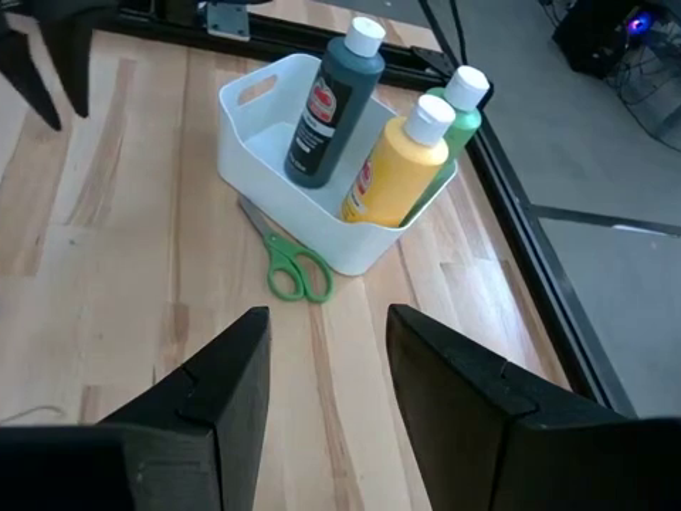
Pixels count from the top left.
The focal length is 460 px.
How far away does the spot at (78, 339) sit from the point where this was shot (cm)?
30.1 cm

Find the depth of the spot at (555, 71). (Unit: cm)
318.2 cm

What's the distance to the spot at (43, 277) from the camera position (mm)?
316 mm

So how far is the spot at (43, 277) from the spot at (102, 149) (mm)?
140 mm

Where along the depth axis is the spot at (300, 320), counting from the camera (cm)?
37.6 cm

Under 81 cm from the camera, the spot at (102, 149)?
Yes

